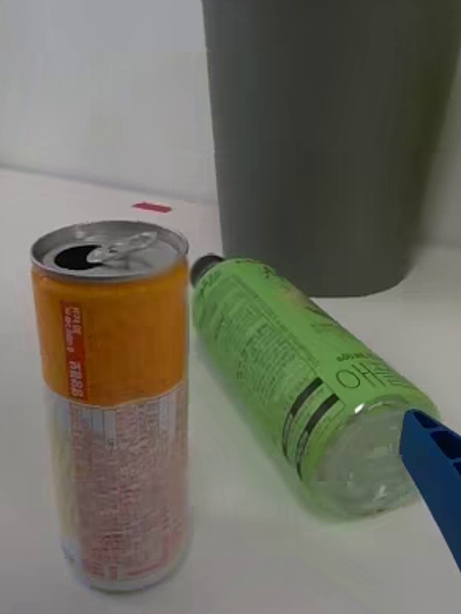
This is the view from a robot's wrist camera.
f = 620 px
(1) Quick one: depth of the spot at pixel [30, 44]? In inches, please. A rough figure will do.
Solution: 29 inches
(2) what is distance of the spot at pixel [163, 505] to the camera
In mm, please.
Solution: 228 millimeters
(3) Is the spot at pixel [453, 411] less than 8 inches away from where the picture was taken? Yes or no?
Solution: No
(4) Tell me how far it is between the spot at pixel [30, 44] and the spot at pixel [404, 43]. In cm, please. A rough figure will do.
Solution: 51 centimeters
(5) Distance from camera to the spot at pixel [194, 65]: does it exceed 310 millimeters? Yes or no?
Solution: Yes
